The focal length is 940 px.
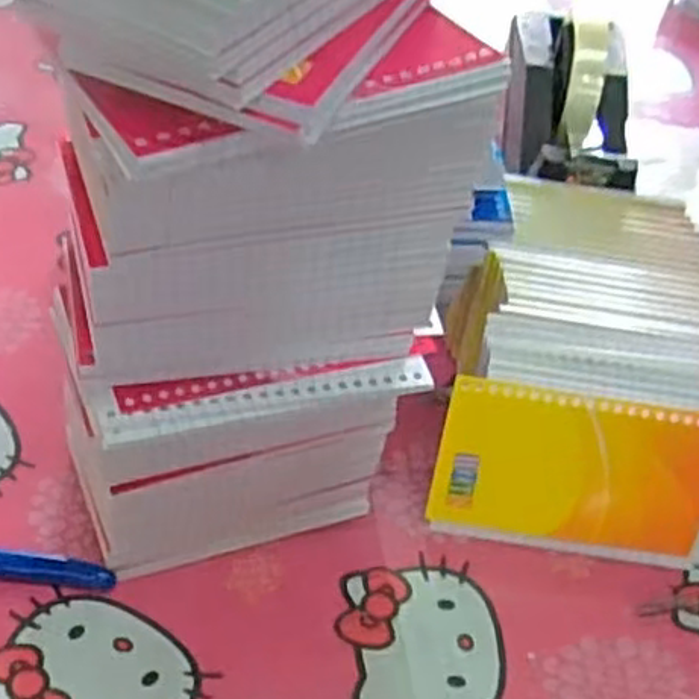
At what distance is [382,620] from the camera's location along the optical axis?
425 millimetres

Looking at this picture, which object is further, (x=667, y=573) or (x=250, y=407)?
(x=667, y=573)

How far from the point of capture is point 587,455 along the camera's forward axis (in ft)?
1.45

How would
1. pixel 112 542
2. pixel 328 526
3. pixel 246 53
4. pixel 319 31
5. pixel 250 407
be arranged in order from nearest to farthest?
pixel 246 53 < pixel 319 31 < pixel 250 407 < pixel 112 542 < pixel 328 526

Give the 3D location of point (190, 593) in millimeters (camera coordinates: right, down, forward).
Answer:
(-74, 113, 423)

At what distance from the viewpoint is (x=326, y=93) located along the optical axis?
0.27 meters

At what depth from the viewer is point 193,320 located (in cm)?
33.7

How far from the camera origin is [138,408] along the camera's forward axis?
34.5cm

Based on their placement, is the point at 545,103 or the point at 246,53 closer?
the point at 246,53

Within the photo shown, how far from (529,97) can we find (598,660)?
14.12 inches

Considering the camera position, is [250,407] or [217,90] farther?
[250,407]

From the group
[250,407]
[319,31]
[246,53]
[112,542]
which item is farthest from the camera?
[112,542]

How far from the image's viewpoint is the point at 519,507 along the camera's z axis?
456 millimetres

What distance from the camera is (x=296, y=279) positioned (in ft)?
1.12

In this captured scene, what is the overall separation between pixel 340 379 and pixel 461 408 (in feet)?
0.29

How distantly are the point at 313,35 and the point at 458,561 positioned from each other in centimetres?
27.0

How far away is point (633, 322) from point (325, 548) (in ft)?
0.63

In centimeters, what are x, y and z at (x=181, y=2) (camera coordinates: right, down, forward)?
(-4.2, -8.6, 23.7)

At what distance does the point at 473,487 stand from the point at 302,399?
0.13 m

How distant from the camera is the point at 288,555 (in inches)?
17.63

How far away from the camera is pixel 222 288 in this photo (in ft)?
1.09

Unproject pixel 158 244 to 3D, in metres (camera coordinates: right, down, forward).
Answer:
(-0.063, -0.034, 0.308)

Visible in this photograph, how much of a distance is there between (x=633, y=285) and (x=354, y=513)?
0.622 feet
